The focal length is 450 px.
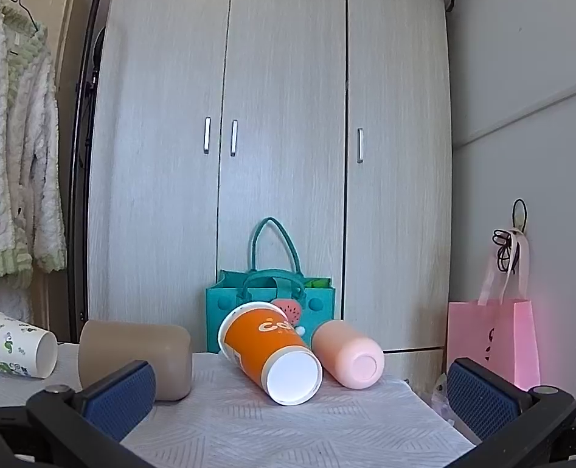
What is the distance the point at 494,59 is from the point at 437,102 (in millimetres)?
252

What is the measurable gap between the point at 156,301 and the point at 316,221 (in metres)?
0.48

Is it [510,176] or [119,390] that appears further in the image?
[510,176]

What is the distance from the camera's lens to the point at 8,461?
0.186ft

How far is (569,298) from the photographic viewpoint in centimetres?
79.1

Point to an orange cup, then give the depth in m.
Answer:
(270,353), 0.432 m

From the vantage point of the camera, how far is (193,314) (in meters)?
1.18

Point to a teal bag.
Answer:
(270, 293)

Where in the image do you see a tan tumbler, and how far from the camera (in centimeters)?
[134,340], 40.1 centimeters

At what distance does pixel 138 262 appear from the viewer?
115.6cm

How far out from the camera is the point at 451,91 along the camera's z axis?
1.38 m

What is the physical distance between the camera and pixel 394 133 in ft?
4.26

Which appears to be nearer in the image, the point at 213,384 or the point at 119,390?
the point at 119,390

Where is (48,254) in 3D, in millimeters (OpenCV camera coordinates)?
(-607, 44, 1039)

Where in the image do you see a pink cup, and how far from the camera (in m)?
(349, 353), 0.471 m

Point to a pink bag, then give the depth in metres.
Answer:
(495, 339), 0.953 metres

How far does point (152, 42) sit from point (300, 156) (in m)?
0.54

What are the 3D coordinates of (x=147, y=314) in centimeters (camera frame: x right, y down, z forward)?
(-37.6, 21.1, 116.0)

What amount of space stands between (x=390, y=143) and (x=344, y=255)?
358mm

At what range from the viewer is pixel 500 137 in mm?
1107

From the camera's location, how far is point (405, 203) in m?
1.30

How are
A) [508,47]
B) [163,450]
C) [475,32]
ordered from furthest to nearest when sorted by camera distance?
1. [475,32]
2. [508,47]
3. [163,450]
